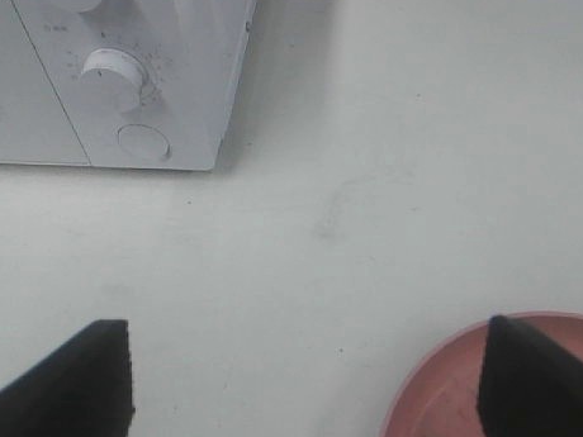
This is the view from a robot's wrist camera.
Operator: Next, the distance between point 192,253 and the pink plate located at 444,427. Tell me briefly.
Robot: Close to 20 cm.
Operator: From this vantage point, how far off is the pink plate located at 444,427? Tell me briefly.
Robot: Somewhere near 36 cm.
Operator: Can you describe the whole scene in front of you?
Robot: A pale, slightly marked surface fills most of the view. A grey box-like object with round knobs stands at the top left, and part of a round pink dish shows at the bottom right. Your two dark gripper fingers are visible at the lower left and lower right.
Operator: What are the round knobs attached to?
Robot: The knobs are on the front of the grey box-like object.
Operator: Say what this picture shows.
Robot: It shows a pale surface with a grey, knobbed box-like object and part of a round pink dish, seen between your dark gripper fingers.
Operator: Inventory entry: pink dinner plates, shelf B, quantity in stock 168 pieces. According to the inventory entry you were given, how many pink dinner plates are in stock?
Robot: 168 pieces
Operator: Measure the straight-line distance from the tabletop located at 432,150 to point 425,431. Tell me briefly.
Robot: Roughly 22 cm in a straight line.
